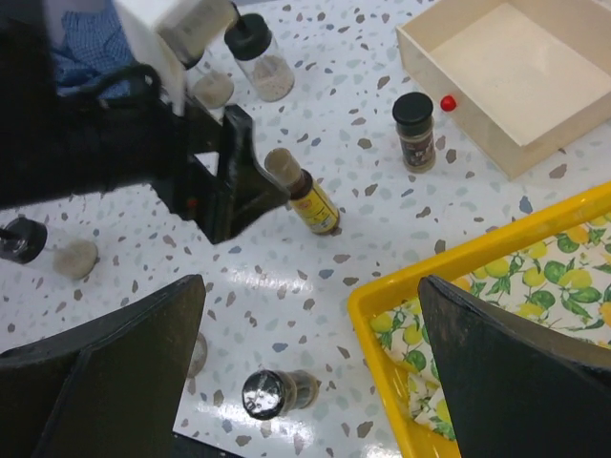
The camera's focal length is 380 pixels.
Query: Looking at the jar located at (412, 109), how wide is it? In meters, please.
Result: around 0.035 metres
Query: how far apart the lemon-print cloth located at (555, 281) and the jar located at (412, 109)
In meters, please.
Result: around 0.215 metres
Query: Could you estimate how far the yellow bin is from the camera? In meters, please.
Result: around 0.376 metres
